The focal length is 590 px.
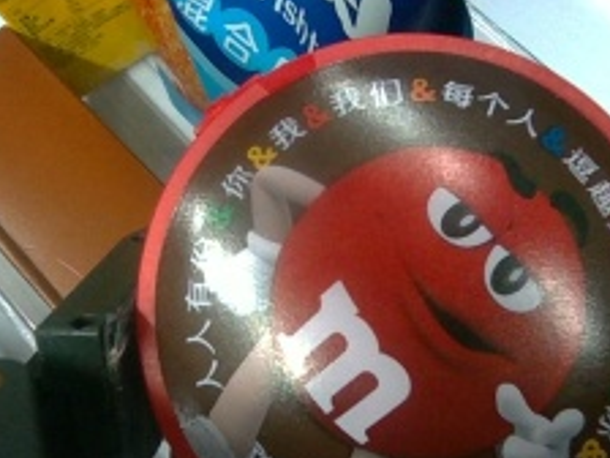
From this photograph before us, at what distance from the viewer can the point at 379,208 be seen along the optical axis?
0.253 feet

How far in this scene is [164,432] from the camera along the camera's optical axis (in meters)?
0.08

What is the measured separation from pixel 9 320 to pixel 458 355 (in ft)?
0.70

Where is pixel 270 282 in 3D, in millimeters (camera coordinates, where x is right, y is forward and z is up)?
(-4, 78, -7)

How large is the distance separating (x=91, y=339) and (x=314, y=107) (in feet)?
0.13

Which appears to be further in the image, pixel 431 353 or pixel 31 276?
pixel 31 276

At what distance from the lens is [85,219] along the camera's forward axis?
0.592 ft

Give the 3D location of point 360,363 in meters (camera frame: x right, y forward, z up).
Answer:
(0.007, 0.076, -0.017)

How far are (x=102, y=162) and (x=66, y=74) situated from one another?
2.75 inches

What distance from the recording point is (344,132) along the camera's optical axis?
0.08 m

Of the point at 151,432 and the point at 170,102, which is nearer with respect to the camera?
the point at 151,432

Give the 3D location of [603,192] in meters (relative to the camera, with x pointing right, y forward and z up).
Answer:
(0.039, 0.075, 0.005)

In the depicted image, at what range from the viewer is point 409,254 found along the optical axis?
76mm

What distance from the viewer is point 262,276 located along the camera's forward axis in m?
0.08

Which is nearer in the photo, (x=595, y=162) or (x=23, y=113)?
(x=595, y=162)

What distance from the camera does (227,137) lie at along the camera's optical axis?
7.7cm

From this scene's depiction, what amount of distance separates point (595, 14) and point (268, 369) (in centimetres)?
25.3

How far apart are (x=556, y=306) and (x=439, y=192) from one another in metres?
0.02

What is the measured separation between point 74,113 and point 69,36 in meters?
0.04

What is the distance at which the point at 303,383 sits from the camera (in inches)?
3.00

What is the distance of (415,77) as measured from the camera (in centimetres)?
7.7

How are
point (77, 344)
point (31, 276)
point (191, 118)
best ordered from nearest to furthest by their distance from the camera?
point (77, 344) → point (31, 276) → point (191, 118)

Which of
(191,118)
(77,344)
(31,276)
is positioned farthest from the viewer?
(191,118)
